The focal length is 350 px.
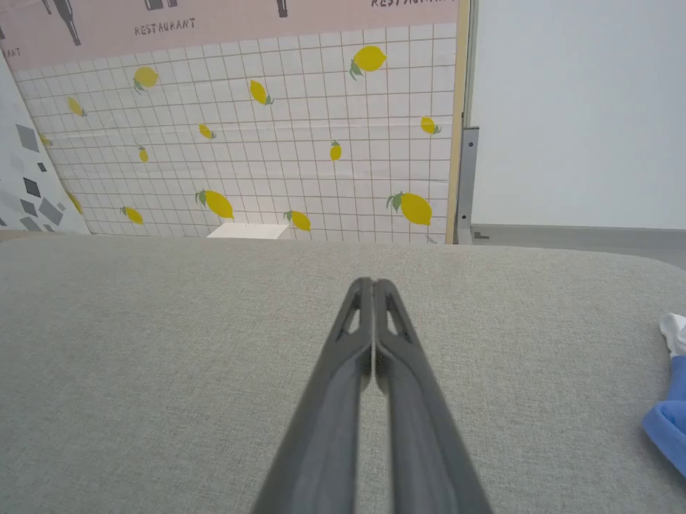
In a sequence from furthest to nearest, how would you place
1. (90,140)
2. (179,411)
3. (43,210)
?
(43,210), (90,140), (179,411)

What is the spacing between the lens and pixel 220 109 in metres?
0.930

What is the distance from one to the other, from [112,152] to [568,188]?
4.425 ft

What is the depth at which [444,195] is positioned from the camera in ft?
2.898

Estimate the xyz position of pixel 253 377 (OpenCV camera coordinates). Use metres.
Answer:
(-0.068, 0.093, 0.274)

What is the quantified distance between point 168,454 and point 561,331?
1.008ft

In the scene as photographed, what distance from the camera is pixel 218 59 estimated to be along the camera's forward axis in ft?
2.836

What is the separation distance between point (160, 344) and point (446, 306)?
0.261 meters

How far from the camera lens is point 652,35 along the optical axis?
73.3cm

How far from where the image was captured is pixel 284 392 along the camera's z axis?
259 millimetres

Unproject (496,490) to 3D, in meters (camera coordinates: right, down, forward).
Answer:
(0.084, 0.128, 0.186)

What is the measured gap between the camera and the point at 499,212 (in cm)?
103.6

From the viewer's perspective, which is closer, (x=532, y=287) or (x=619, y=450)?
(x=619, y=450)

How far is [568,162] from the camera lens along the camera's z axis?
91.7 cm

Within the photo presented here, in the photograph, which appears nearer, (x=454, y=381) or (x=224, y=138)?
(x=454, y=381)

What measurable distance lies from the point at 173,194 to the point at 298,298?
3.065 ft

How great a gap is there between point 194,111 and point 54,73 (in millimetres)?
443

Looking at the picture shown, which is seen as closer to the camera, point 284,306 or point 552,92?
point 284,306

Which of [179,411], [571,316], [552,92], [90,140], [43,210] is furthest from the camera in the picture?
[43,210]

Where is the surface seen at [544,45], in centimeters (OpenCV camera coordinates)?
(48.2, -50.7, 80.1)

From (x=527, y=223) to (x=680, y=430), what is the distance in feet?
3.117

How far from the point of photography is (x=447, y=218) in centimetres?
91.3

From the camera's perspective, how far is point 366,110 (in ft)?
2.732
